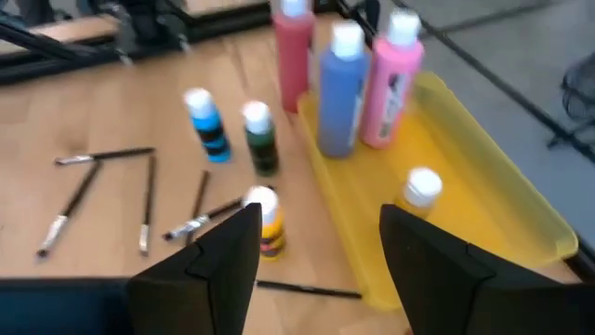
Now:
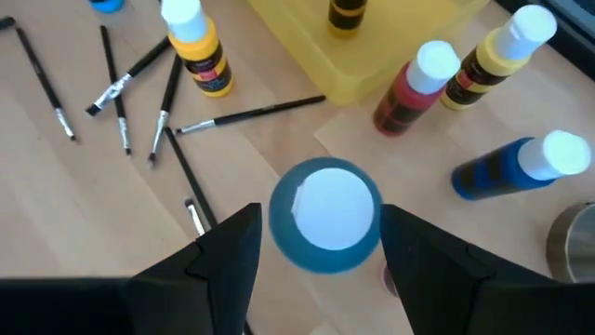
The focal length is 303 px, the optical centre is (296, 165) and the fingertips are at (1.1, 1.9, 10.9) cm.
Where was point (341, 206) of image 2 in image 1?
out of view
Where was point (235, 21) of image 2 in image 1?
[305, 200]
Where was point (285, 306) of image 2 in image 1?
out of view
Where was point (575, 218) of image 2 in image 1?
out of view
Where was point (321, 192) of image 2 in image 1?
out of view
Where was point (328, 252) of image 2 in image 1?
out of view
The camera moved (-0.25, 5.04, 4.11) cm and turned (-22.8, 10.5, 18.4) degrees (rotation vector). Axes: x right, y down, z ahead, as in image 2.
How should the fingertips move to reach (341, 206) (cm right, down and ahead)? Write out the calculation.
Match in image 1: out of view, so can't triangulate
Depth by eye ~ 10.2 cm
Right of the camera = (x - centre x) * depth / focal length = (341 - 296) * 10.2 / 303 = 1.5 cm
Down from the camera = (y - centre y) * depth / focal length = (206 - 165) * 10.2 / 303 = 1.4 cm
From the fingertips = (right, down, depth) - fingertips = (1.5, 1.4, 10.2) - (1.1, 1.9, 10.9) = (0.4, -0.5, -0.7) cm
Would the fingertips close on that exact spot? yes
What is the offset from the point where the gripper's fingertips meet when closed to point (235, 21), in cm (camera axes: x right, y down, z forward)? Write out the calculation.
Match in image 1: (305, 200)
Lens distortion: small
With the camera's turn undone = (305, 200) rotated by (22.8, -10.5, -18.4) degrees = (240, 83)
Shift in y = 83 - 21 = 62 px
Pixels from centre = 83 - 165 = -82 px
Depth = (focal length * move down - pixels from centre * move ahead) / shift = (303 * 5.04 - (-82) * 4.11) / 62 = (1527.12 - (-337.02)) / 62 = 1864.14 / 62 = 30.1 cm
Right of the camera = (x - centre x) * depth / focal length = (235 - 296) * 30.1 / 303 = -6.1 cm
Down from the camera = (y - centre y) * depth / focal length = (21 - 165) * 30.1 / 303 = -14.3 cm
From the fingertips = (right, down, depth) - fingertips = (-6.1, -14.3, 30.1) - (1.1, 1.9, 10.9) = (-7.2, -16.2, 19.2) cm
Would the fingertips close on that exact spot? no
